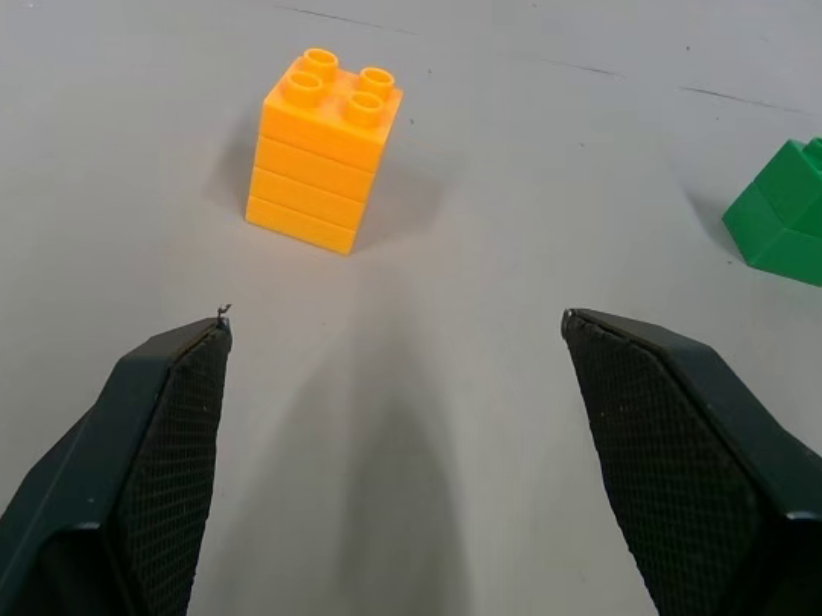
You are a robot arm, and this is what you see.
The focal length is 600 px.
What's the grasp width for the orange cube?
The orange cube: about 33 millimetres.
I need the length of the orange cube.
I'd guess 49 millimetres.
